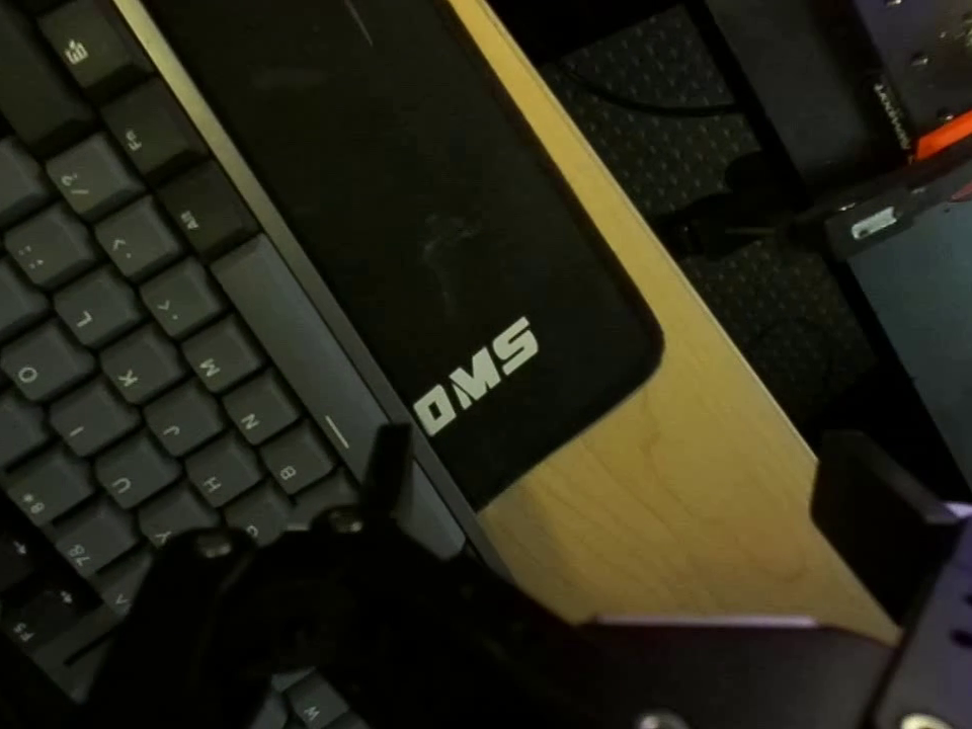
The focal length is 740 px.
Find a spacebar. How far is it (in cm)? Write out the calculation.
Position in the image: (289, 339)
Opposite edges: (282, 374), (335, 338)
Apparent size = sqrt((335 - 282)**2 + (374 - 338)**2) = 64 px
Real size ~ 1.8 cm
Depth = focal length * real size / apparent size = 740 * 1.8 / 64 = 20.8 cm
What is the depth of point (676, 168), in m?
1.044
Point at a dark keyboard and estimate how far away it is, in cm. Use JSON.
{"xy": [88, 353], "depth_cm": 20.1}
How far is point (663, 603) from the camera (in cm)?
29.9
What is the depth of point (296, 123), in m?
0.220
